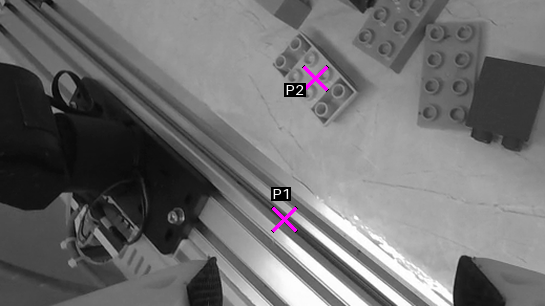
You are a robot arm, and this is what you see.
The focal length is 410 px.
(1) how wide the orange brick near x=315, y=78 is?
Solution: 1.2 in.
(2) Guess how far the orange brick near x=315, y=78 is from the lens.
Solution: 10.7 in.
